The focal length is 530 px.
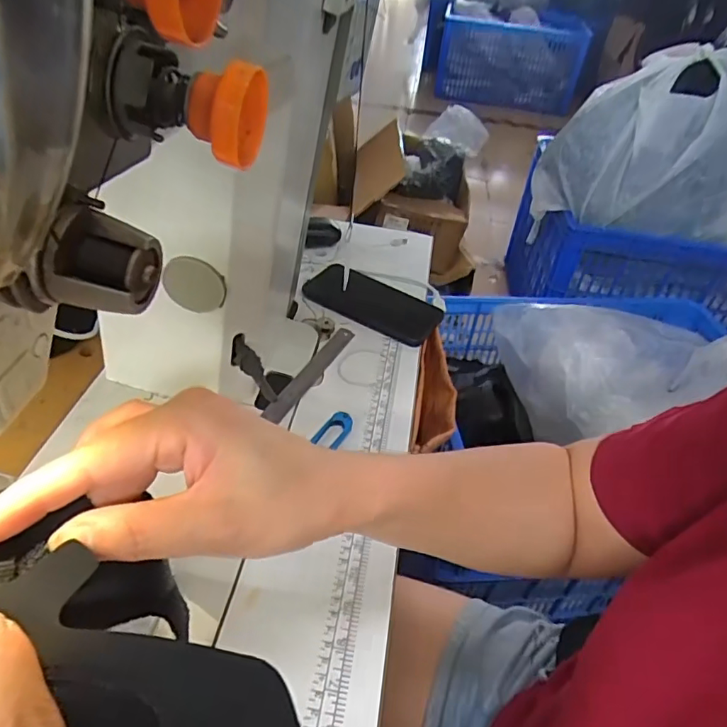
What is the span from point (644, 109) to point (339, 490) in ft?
4.45

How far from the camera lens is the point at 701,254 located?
1416 millimetres

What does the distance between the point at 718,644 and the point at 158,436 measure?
23.9 cm

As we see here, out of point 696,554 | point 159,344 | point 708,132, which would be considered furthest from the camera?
point 708,132

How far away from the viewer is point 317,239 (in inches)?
27.30

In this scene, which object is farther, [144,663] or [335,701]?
[335,701]

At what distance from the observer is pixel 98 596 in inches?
7.80

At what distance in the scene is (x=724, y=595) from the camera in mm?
219

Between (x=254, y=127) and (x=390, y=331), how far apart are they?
46.1 cm

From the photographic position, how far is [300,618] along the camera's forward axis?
0.36m

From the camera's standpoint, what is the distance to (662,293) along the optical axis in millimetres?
1499

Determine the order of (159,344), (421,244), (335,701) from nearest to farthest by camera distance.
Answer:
(335,701) → (159,344) → (421,244)

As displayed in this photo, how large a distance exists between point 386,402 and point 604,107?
1.18 metres

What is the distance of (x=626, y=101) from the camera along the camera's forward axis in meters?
1.28

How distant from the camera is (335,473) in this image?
23.0 cm

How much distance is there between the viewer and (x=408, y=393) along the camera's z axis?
53.8 cm

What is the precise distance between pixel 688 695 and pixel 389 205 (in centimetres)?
148.8

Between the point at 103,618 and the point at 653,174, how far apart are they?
1431 mm

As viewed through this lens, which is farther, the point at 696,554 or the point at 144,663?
the point at 696,554

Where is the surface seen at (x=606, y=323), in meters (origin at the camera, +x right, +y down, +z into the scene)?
(0.427, -0.070, 0.926)

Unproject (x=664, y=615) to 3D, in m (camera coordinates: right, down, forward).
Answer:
(0.138, 0.115, 0.240)

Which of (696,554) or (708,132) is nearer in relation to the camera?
(696,554)

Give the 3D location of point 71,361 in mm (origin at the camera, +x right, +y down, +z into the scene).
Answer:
(-268, -2, 482)
